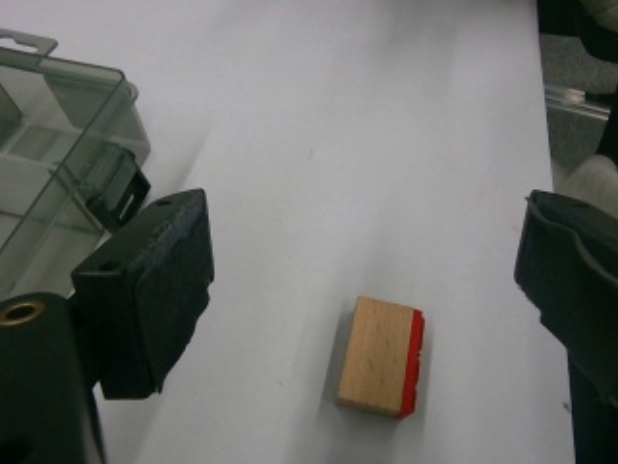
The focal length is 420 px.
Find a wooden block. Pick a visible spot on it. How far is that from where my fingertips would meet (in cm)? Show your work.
Where the fingertips would meet: at (373, 239), depth ~ 11.2 cm
Wooden block: at (379, 370), depth ~ 13.5 cm
Forward = object depth - fingertip depth = 13.5 - 11.2 = 2.3 cm
Right of the fingertips ~ 0.4 cm
Down from the fingertips ~ 4.3 cm
Distance = sqrt(forward**2 + right**2 + down**2) = sqrt(2.3**2 + 0.4**2 + 4.3**2) = 4.9 cm
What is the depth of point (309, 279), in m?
0.169
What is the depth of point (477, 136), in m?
0.217
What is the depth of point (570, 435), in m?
0.145
